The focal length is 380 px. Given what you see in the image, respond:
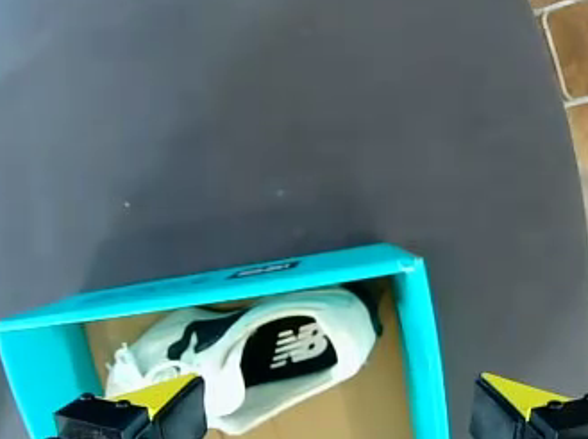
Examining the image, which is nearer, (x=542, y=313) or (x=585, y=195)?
(x=542, y=313)

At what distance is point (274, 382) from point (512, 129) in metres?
0.343

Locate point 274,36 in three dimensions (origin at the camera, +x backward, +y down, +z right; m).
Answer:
(-0.371, -0.195, -0.025)

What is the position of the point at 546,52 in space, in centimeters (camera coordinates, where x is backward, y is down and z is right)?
(-33.5, -20.1, 28.3)

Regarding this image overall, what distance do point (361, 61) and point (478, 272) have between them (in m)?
0.246

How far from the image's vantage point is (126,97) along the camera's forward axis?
0.391m

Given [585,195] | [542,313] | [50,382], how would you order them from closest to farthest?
[50,382] < [542,313] < [585,195]

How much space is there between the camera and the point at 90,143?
1.299 feet

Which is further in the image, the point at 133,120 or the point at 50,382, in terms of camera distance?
the point at 133,120

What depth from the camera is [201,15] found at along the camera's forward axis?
0.382m

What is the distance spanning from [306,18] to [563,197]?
1.118 feet

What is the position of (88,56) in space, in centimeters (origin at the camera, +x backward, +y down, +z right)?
(-40.0, -20.8, -26.8)

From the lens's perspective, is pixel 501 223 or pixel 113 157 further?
pixel 113 157

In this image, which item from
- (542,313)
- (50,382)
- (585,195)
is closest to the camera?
(50,382)

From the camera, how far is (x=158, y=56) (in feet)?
1.269

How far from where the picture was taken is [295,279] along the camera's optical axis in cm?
22.6

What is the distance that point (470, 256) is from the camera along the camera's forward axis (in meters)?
0.346

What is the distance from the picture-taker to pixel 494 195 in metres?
0.344

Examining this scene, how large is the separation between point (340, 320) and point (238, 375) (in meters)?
0.083

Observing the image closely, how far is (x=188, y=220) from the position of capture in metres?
0.379

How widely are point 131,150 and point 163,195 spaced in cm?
6.7

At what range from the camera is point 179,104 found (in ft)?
1.255

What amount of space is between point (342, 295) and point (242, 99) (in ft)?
0.728
